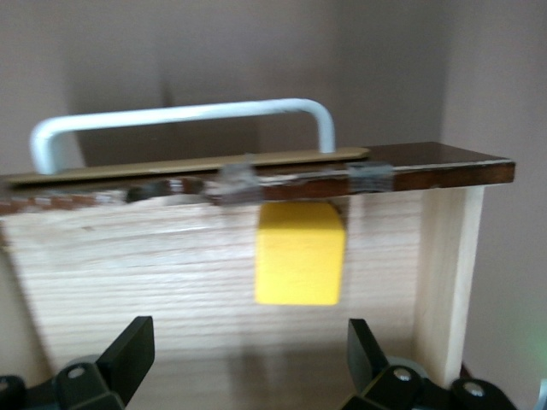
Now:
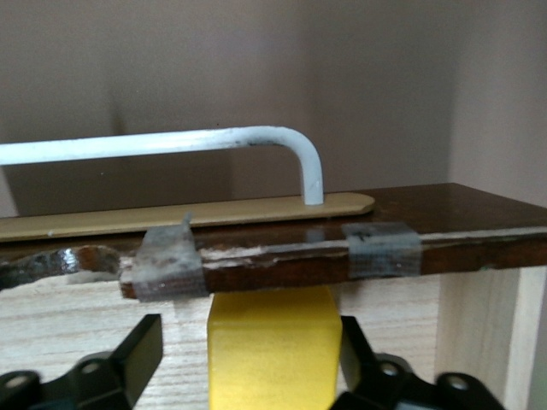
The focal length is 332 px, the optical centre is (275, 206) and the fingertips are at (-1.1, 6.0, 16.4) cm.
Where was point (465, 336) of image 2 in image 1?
[435, 252]
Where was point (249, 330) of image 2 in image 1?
[284, 234]
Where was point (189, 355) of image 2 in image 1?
[234, 270]
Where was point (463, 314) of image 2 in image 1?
[434, 237]
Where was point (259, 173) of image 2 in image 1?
[280, 138]
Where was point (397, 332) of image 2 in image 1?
[388, 255]
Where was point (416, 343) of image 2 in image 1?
[403, 264]
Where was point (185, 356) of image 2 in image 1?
[231, 270]
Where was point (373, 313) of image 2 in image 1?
[370, 240]
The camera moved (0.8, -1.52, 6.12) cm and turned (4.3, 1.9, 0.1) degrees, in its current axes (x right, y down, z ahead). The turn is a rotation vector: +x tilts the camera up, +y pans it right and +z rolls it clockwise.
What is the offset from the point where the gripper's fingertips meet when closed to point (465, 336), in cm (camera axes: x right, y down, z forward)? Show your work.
In image 1: (435, 252)
Lens distortion: small
With the camera's turn undone = (435, 252) rotated by (-4.3, -1.9, -0.1) degrees = (424, 277)
Disparity in y = 277 − 336 = -59 px
Pixels from centre = 277 − 206 = 71 px
Depth = (focal length × move down − pixels from centre × move ahead) / disparity = (332 × (-1.52) − 71 × 6.12) / (-59) = (-504.64 − 434.52) / (-59) = -939.16 / (-59) = 15.9 cm
Right of the camera = (x − centre x) × depth / focal length = (465 − 275) × 15.9 / 332 = 9.1 cm
Down from the camera = (y − centre y) × depth / focal length = (336 − 206) × 15.9 / 332 = 6.2 cm
Offset = (right, down, depth) − fingertips = (9.1, 6.2, 15.9) − (-1.1, 6.0, 16.4) = (10.2, 0.2, -0.5) cm
Would closing now pinch that exact spot? no
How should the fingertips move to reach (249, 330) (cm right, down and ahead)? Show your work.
In image 1: (284, 234)
Lens distortion: small
With the camera's turn undone = (284, 234) rotated by (-4.3, -1.9, -0.1) degrees = (273, 259)
Disparity in y = 259 − 330 = -71 px
Pixels from centre = 259 − 206 = 53 px
Depth = (focal length × move down − pixels from centre × move ahead) / disparity = (332 × (-1.52) − 53 × 6.12) / (-71) = (-504.64 − 324.36) / (-71) = -829 / (-71) = 11.7 cm
Right of the camera = (x − centre x) × depth / focal length = (249 − 275) × 11.7 / 332 = -0.9 cm
Down from the camera = (y − centre y) × depth / focal length = (330 − 206) × 11.7 / 332 = 4.4 cm
Offset = (right, down, depth) − fingertips = (-0.9, 4.4, 11.7) − (-1.1, 6.0, 16.4) = (0.2, -1.6, -4.7) cm
Would closing now pinch that exact spot? no
